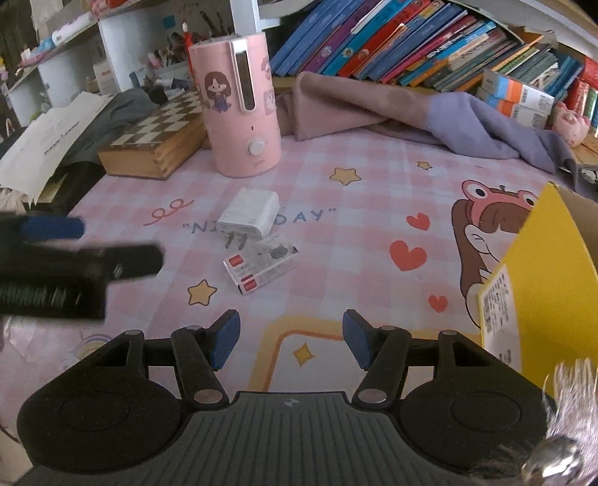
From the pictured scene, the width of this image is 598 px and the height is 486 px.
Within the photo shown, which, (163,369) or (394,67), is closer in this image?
(163,369)

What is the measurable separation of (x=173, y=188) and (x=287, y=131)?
0.18m

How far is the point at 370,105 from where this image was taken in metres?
0.34

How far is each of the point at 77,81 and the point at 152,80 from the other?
0.47 m

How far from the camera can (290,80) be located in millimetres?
460

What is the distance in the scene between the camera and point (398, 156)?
1.095 ft

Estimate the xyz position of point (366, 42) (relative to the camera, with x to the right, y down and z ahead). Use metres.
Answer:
(0.138, -0.370, 0.385)

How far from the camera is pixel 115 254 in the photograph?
10.3 cm

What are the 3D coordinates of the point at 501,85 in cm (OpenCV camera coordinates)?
(34.8, -26.9, 29.7)

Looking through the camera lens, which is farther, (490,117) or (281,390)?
(490,117)

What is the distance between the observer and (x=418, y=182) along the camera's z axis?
11.65 inches

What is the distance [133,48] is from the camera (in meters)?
0.53

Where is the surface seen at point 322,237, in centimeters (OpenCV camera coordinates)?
(3.1, -1.0, 25.1)

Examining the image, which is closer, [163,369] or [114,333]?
[163,369]

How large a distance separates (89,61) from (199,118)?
0.89 metres

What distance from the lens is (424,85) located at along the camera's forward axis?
1.388 ft

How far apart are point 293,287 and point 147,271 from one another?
12.6 cm

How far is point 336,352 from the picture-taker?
0.595ft

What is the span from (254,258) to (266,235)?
0.03 meters

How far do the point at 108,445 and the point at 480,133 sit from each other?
0.47 metres

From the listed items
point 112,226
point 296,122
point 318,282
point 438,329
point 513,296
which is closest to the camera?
point 513,296

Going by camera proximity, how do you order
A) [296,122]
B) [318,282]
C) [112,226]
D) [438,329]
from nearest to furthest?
[438,329] < [318,282] < [112,226] < [296,122]

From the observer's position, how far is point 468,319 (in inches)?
7.19
